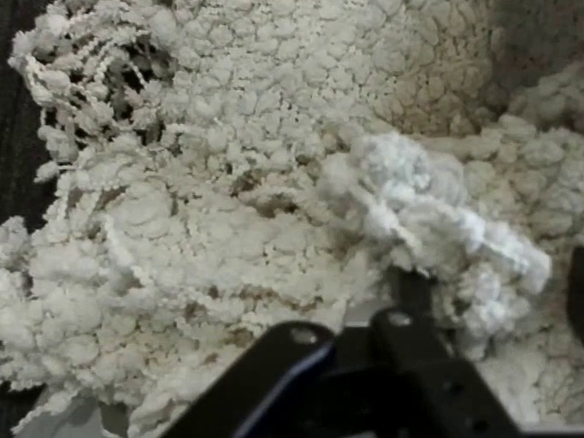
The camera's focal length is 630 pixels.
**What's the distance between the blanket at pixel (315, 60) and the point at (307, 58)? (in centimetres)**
0.7 centimetres.

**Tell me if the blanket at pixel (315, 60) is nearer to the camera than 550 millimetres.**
Yes.

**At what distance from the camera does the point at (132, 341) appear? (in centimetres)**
20.2 centimetres.

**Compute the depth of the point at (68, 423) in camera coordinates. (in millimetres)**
262 millimetres.

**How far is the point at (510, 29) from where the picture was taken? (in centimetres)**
21.7 centimetres.

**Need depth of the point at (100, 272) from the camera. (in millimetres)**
211 millimetres.

